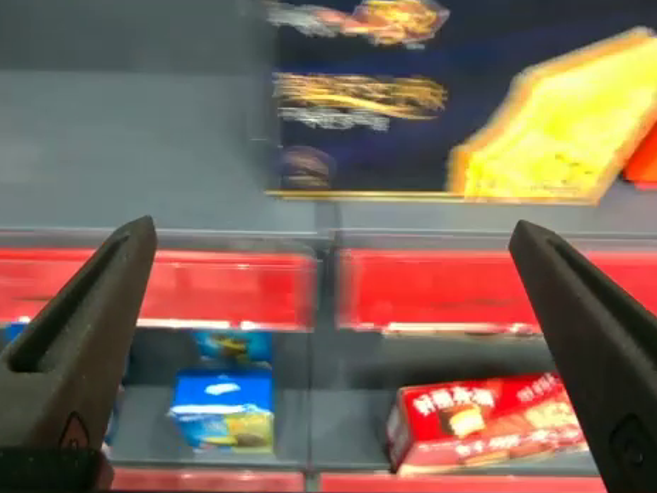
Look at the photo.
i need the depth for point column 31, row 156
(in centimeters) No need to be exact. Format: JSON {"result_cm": 24}
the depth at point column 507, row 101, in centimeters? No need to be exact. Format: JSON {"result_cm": 19}
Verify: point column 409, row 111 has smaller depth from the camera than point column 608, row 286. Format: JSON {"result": false}
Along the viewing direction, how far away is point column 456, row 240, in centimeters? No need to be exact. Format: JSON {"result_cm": 22}
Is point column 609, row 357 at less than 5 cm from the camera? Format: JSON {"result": false}
